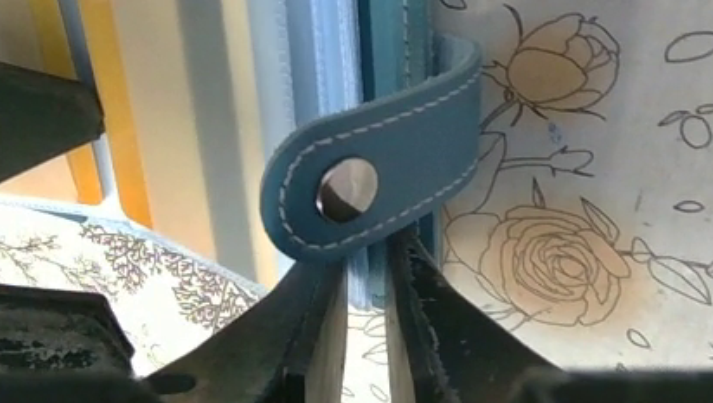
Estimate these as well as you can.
| far object point column 246, row 291 vs point column 485, row 208 | point column 246, row 291 |
| point column 26, row 272 z distance from camera | 0.234 m |
| point column 705, row 89 range from camera | 0.113 m |
| measured distance point column 246, row 291 to point column 417, row 158 | 0.089 m |
| point column 599, row 70 z-depth | 0.120 m |
| d(point column 599, row 70, point column 26, row 272) | 0.187 m |
| lens-to-point column 417, row 158 distance | 0.112 m |
| point column 327, row 92 depth value | 0.129 m |
